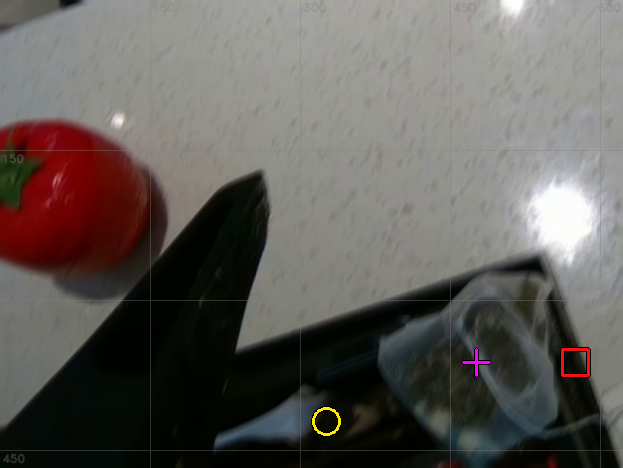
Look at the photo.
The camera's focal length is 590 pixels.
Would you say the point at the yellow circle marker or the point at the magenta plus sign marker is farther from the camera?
The point at the yellow circle marker.
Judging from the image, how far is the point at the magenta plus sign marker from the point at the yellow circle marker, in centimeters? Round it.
Approx. 7 centimetres.
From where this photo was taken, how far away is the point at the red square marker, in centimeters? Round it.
Approx. 21 centimetres.
